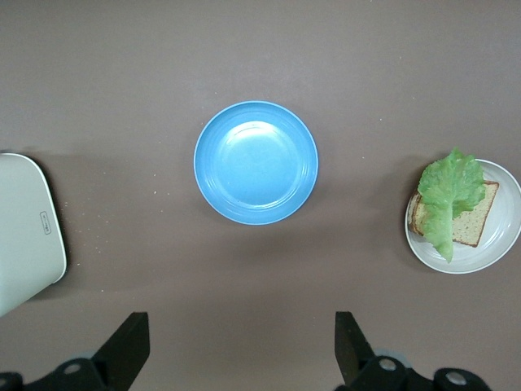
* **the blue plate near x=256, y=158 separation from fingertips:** 37.7 cm.
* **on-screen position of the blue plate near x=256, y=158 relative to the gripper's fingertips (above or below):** Above.
